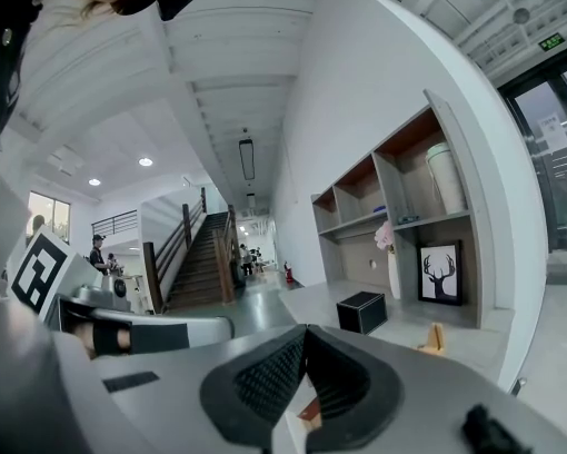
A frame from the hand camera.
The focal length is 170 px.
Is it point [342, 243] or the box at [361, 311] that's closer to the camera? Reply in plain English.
The box at [361, 311] is the nearer one.

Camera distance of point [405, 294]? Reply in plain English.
It's 43.4 centimetres away.

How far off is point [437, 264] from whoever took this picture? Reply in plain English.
That's 39.1 centimetres.

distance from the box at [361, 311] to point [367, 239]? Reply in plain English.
roughly 50.2 centimetres

